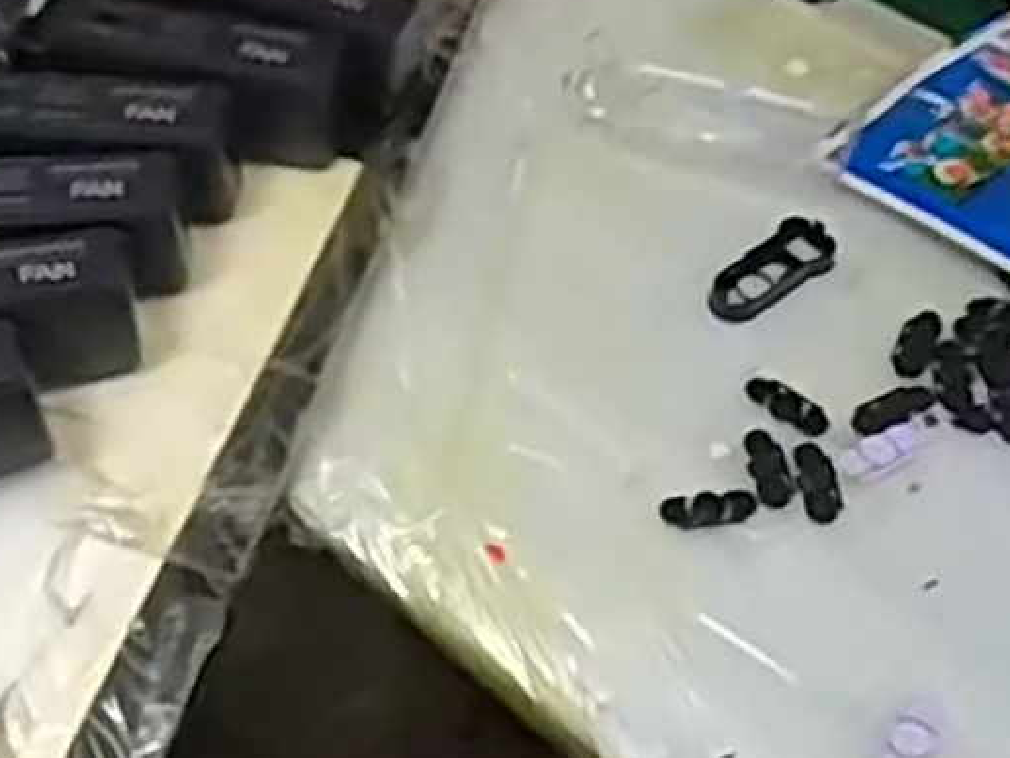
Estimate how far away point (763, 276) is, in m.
0.500
